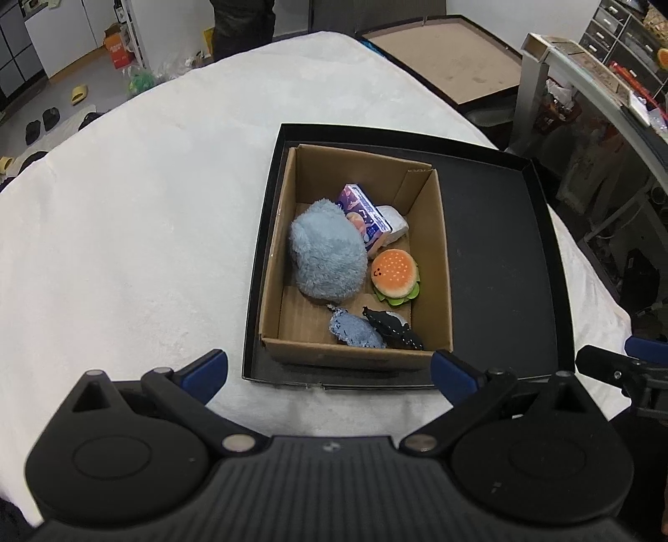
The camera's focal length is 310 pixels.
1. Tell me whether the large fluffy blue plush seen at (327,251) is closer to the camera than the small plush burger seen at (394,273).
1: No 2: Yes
2
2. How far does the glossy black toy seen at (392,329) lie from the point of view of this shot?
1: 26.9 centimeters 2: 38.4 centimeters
1
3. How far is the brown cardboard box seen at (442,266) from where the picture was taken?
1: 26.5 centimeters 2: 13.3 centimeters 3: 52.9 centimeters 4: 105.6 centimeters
1
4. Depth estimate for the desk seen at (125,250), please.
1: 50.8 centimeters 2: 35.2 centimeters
2
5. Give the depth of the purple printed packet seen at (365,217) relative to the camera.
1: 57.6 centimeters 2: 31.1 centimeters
2
